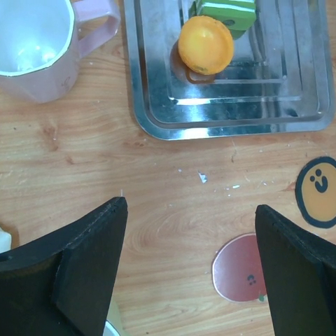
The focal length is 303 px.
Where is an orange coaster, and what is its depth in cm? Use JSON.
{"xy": [323, 191], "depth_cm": 38.9}
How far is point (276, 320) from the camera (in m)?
0.111
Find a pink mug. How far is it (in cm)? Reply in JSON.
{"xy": [5, 36], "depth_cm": 27.0}
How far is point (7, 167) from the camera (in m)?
0.295
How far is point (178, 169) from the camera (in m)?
0.341
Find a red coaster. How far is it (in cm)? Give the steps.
Location: (236, 269)
Edge pixels: (231, 240), (242, 302)
Size in the image = √((242 − 231)² + (302 − 240)²) = 63 px
Actual size ≈ 7.3 cm
Distance = focal length × actual size / size in the image = 303 × 7.3 / 63 = 35.1 cm
